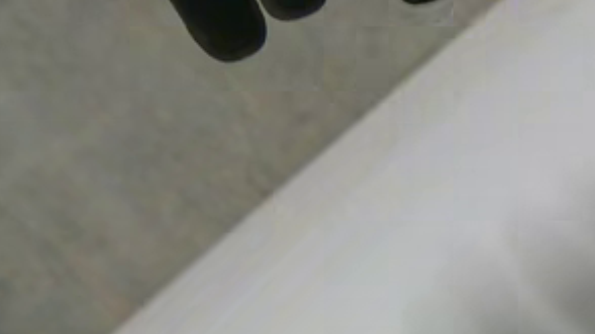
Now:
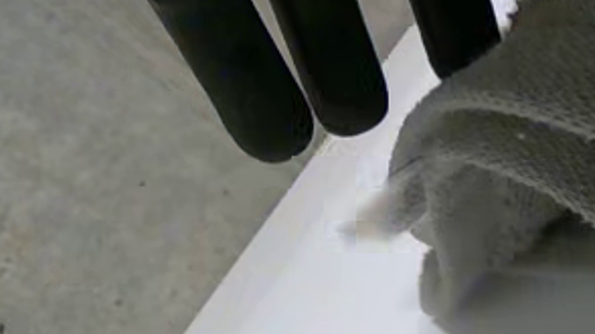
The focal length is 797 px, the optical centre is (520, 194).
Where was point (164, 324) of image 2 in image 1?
[435, 30]
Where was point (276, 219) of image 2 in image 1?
out of view
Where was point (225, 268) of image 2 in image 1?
out of view
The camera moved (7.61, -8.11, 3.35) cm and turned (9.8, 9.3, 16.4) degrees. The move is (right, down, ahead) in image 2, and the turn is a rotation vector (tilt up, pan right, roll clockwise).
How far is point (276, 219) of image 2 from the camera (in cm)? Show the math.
Same point in image 1: out of view, so can't triangulate
Estimated depth ≈ 58.1 cm
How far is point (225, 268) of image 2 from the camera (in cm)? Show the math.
Same point in image 1: out of view, so can't triangulate
Estimated depth ≈ 59.8 cm
